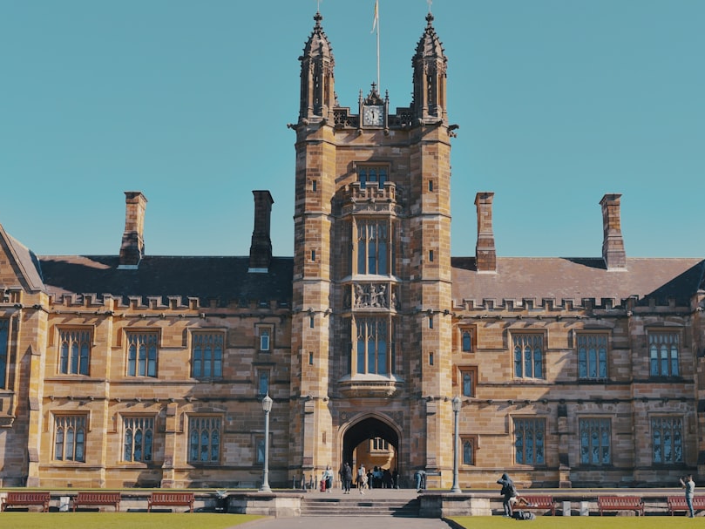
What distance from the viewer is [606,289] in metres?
53.8

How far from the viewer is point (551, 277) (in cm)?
5484

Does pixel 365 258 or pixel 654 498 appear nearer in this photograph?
pixel 654 498

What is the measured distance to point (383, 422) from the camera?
49792mm

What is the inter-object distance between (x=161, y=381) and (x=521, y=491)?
18050 millimetres

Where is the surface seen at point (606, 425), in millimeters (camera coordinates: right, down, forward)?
(11846, 7533, 50651)

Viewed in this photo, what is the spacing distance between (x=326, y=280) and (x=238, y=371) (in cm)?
599

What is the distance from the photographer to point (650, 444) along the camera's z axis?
49.9 metres

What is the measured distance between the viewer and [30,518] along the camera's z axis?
3208 centimetres

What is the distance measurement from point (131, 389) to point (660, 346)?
2479 centimetres

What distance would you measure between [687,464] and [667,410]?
261cm

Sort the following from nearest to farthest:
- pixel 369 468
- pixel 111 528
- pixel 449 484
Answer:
pixel 111 528 < pixel 449 484 < pixel 369 468

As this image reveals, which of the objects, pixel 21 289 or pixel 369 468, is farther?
pixel 369 468

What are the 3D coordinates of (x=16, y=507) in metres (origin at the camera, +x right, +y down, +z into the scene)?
(-11.22, 8.14, 36.90)

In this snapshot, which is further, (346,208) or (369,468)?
(369,468)

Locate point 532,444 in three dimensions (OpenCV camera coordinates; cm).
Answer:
(837, 841, 5064)

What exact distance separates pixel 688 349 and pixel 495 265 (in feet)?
34.2

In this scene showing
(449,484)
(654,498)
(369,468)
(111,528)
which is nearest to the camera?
(111,528)

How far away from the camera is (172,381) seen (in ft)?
167

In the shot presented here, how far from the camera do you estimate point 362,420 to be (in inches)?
1971

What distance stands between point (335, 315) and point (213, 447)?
27.3ft

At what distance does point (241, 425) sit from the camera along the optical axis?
166 ft

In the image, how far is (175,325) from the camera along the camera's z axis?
169 ft
